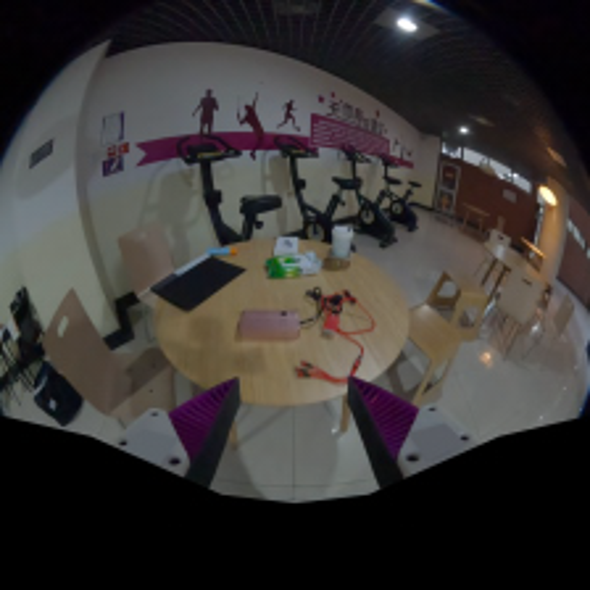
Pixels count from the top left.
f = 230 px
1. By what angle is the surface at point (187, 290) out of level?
4 degrees
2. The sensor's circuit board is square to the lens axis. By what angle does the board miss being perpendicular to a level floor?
36 degrees
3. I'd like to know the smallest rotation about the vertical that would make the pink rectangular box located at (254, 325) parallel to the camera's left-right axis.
3 degrees
